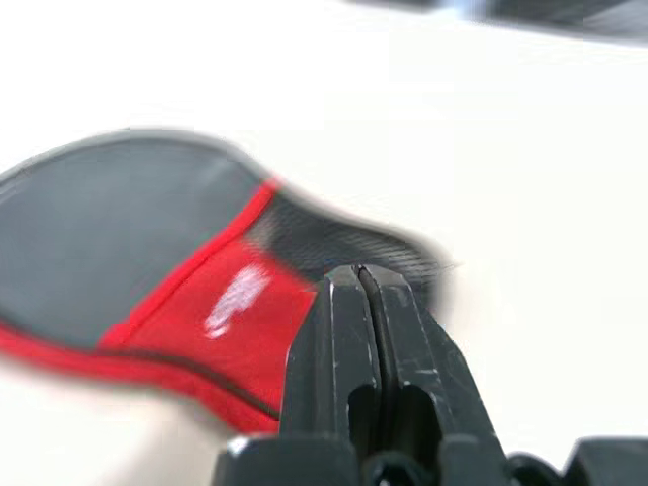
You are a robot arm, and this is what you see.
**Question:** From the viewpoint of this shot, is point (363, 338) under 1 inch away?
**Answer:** no

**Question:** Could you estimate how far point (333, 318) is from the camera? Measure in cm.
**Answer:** Estimated at 6.9 centimeters.

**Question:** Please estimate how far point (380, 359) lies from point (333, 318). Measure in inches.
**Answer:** It comes to 0.4 inches.

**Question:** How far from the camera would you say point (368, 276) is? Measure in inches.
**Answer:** It's roughly 3.3 inches from the lens.

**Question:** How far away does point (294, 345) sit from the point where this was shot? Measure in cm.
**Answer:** About 7.1 centimeters.

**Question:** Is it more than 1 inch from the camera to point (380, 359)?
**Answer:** yes

